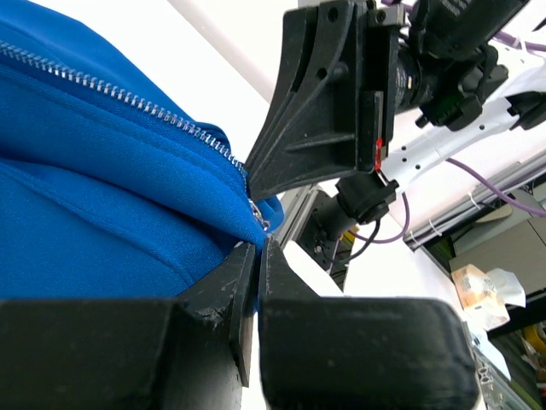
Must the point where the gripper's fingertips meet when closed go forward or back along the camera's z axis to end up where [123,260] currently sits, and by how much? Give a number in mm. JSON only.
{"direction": "back", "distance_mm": 25}

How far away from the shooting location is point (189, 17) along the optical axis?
0.805 m

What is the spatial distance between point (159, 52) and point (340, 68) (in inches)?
20.21

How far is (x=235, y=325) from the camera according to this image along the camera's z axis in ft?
0.235

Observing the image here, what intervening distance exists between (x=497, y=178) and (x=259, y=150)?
2.508 feet

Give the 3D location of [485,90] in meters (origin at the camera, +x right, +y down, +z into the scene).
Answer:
(0.187, -0.103, 0.293)

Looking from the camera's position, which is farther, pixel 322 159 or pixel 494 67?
pixel 494 67

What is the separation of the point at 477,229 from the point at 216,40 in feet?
14.850

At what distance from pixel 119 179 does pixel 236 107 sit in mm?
587

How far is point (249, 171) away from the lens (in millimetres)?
185

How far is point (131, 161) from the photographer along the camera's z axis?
4.76 inches

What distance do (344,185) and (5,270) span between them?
0.475 meters

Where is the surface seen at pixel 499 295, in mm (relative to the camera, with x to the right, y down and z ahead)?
(594, 230, 869)

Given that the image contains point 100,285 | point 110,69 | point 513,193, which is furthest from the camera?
point 513,193

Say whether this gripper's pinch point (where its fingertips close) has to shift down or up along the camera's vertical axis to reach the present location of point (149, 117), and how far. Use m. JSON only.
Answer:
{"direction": "up", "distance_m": 0.050}

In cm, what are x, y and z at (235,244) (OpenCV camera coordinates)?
(-1.5, 1.4, 13.2)

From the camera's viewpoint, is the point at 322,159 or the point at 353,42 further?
the point at 322,159

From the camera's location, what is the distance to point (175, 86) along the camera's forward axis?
56.7cm

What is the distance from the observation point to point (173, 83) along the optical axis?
57.0 cm

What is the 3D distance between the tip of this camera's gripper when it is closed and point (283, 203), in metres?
0.445

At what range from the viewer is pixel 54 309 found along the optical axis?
0.109ft

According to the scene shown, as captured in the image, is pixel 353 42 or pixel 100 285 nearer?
pixel 100 285

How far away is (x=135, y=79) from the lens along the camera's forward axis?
0.480 m

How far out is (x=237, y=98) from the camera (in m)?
0.708

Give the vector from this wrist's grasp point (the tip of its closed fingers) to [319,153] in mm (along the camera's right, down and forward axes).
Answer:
(35, -51, 62)

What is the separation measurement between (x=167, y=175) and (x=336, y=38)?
12.7 cm

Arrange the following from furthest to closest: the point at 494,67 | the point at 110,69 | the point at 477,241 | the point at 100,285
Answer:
the point at 477,241 > the point at 110,69 > the point at 494,67 > the point at 100,285
